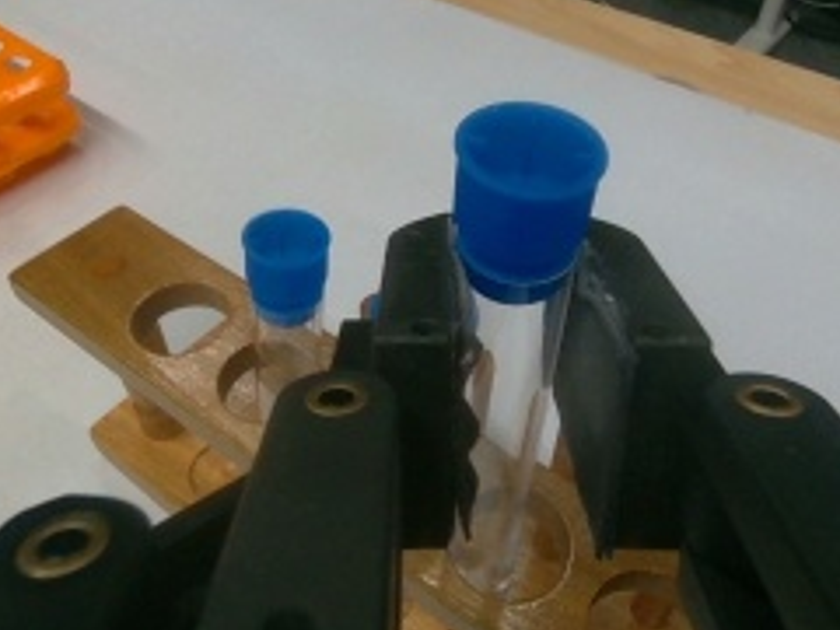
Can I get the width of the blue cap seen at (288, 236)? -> About 1.4 cm.
